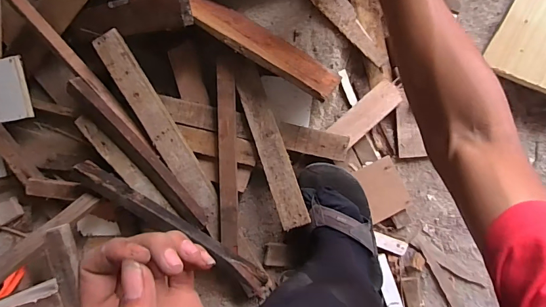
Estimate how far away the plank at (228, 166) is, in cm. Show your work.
Edge pixels: (225, 56), (229, 247)
Real size: about 35.4 cm
Apparent size = sqrt((229 - 225)^2 + (247 - 56)^2) = 191 px
Focal length: about 370 px
Distance = focal length * real size / apparent size = 370 * 35.4 / 191 = 68.6 cm
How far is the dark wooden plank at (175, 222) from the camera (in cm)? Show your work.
Edge pixels: (75, 165), (268, 287)
Real size: about 41.1 cm
Apparent size = sqrt((268 - 75)^2 + (287 - 165)^2) = 228 px
Distance = focal length * real size / apparent size = 370 * 41.1 / 228 = 66.7 cm
